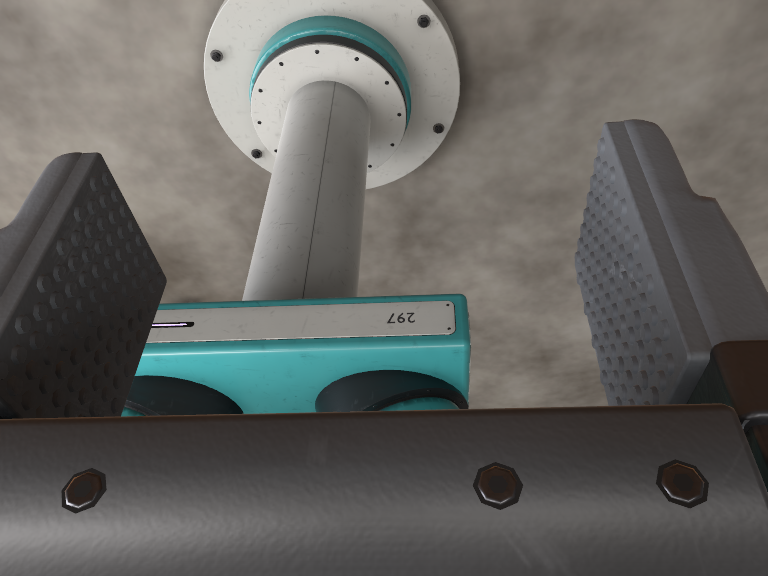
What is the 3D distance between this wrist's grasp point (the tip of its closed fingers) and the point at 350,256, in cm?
81.1

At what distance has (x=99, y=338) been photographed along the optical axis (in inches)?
4.60

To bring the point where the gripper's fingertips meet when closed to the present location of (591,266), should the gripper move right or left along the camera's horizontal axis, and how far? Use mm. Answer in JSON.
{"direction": "right", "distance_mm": 48}

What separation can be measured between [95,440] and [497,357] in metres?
2.09

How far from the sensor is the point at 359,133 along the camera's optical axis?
1.14m

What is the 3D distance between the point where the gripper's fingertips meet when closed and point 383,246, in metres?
1.60

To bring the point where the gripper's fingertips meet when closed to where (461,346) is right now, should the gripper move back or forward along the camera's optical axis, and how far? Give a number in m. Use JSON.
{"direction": "forward", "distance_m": 0.545}

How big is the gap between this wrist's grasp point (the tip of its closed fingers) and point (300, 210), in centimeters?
83.1

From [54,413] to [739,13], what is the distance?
4.763 ft

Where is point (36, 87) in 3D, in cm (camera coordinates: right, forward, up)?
(-77.4, 137.9, 44.6)

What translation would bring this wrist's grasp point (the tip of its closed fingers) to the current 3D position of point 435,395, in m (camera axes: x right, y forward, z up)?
(0.066, 0.589, -0.141)

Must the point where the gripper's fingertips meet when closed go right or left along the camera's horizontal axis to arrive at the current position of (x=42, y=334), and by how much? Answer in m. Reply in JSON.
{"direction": "left", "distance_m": 0.049}

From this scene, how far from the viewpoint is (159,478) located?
0.215 ft

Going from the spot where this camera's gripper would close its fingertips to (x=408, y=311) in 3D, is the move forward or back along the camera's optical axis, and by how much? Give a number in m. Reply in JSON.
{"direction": "forward", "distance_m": 0.578}

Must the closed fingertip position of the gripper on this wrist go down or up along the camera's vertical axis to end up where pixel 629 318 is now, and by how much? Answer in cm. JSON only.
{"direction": "down", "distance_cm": 2.1}

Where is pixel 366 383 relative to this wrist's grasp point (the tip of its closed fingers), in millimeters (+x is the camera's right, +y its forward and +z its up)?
(-14, 574, -125)

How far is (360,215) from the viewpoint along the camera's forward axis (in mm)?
1031

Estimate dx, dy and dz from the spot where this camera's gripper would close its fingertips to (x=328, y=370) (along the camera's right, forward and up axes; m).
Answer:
(-0.058, 0.584, -0.111)

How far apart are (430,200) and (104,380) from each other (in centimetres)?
150.4

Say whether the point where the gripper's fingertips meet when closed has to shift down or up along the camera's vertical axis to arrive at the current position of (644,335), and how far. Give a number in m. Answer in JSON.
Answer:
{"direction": "down", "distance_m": 0.023}
